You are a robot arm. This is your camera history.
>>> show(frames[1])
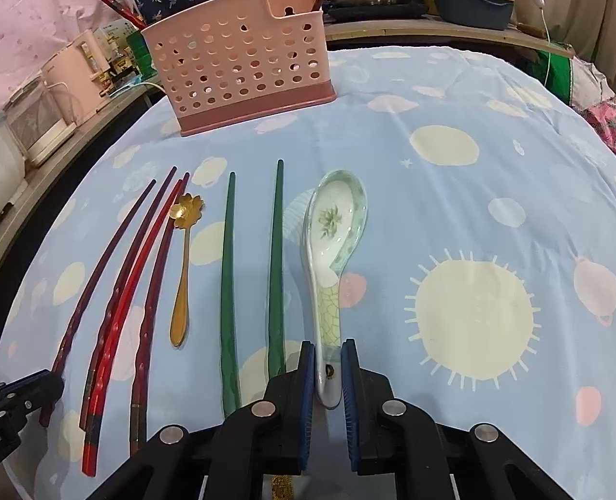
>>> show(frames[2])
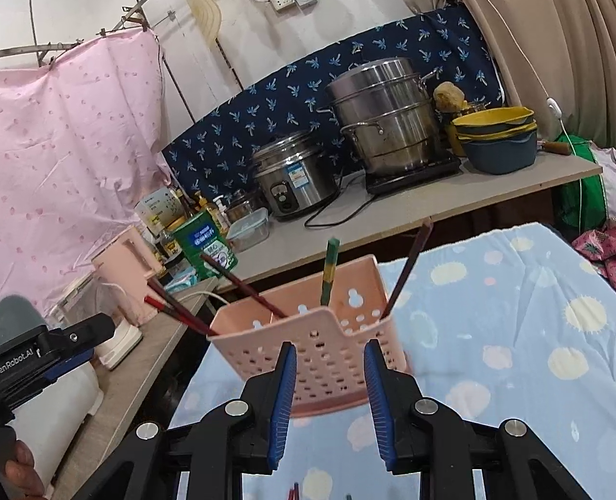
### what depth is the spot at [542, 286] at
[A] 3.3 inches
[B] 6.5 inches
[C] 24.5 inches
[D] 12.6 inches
D

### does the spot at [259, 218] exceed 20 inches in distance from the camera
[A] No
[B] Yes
B

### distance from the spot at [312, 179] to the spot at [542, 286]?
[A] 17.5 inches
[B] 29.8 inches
B

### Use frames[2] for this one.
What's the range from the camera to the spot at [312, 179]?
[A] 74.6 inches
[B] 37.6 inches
B

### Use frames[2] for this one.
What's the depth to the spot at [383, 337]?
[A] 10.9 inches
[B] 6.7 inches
A

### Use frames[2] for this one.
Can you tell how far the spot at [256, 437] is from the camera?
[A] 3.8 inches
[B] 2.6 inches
B

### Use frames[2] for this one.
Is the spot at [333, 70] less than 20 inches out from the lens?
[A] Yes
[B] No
B

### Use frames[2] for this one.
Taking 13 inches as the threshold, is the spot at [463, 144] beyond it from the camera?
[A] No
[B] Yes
B

